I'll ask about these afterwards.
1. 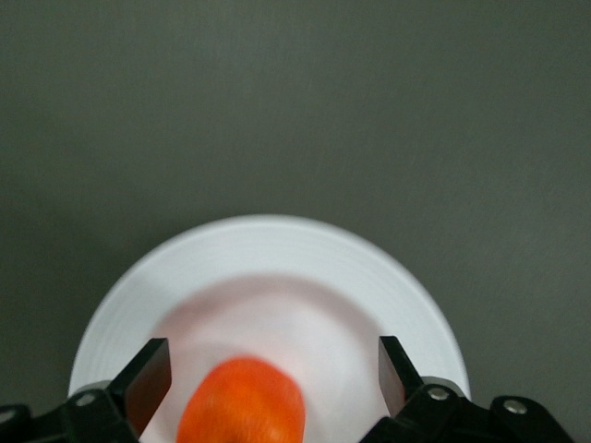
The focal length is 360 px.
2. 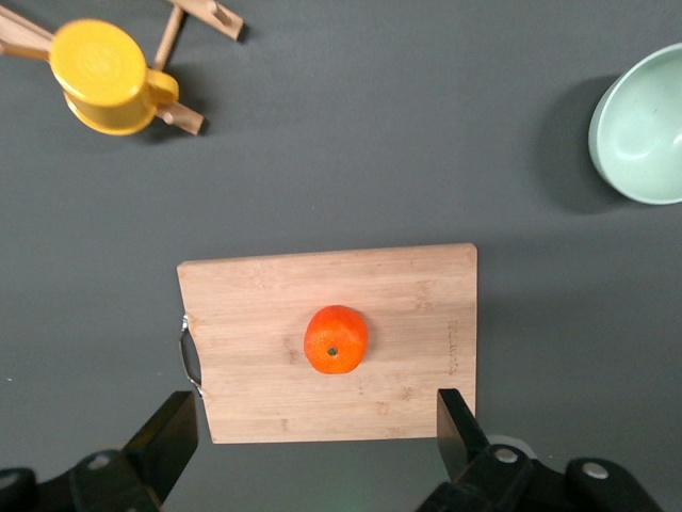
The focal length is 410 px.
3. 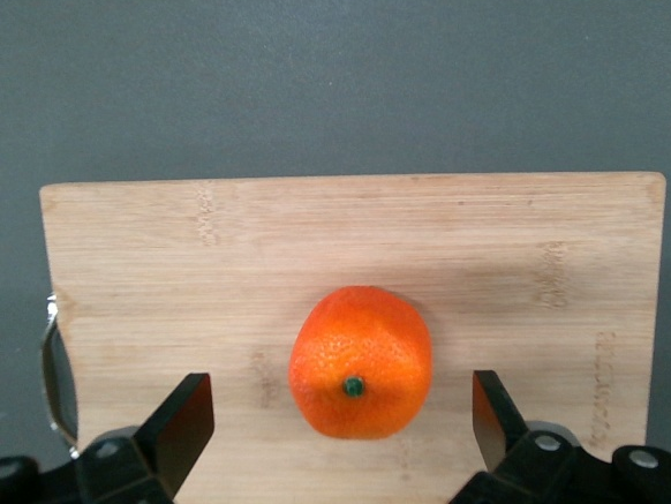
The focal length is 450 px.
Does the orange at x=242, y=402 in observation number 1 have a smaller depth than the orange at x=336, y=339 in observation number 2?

yes

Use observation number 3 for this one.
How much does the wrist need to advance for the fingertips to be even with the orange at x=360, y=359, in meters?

0.026 meters

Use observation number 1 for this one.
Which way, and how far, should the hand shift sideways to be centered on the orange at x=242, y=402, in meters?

0.017 meters to the left

